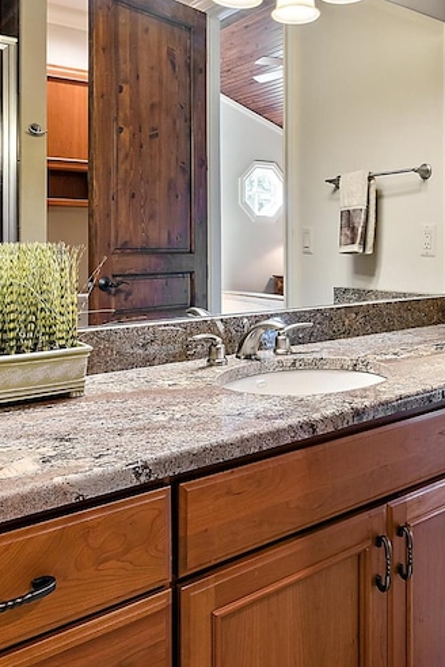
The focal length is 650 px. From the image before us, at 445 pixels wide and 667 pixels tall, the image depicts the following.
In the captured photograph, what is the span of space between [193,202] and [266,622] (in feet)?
3.23

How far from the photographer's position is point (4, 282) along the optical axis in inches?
47.6

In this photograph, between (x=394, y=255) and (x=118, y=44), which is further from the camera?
(x=394, y=255)

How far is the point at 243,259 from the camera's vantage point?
5.83ft

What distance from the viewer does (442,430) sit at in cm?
132

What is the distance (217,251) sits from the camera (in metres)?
1.71

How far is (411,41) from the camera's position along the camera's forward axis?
208cm

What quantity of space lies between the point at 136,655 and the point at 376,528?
50cm

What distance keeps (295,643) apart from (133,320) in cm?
78

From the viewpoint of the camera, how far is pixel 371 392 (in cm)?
125

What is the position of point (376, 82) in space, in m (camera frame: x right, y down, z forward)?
(0.51, -0.83, 2.04)

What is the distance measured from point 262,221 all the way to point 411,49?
879 millimetres

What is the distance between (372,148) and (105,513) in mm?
1604

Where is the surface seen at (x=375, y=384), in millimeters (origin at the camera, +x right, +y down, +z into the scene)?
(321, 103, 1352)

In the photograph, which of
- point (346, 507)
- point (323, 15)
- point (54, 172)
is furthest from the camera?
point (323, 15)

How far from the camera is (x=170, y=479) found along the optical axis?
3.12ft

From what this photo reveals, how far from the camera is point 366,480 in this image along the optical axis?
47.0 inches

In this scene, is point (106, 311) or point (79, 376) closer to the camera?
point (79, 376)

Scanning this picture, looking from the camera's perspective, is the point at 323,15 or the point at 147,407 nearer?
the point at 147,407

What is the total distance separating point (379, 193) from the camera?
2108 millimetres

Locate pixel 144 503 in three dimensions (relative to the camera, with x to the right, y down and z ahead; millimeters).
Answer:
(-103, 227, 920)

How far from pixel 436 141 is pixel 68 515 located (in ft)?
5.96

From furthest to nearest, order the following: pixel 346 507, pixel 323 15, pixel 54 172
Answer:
pixel 323 15, pixel 54 172, pixel 346 507
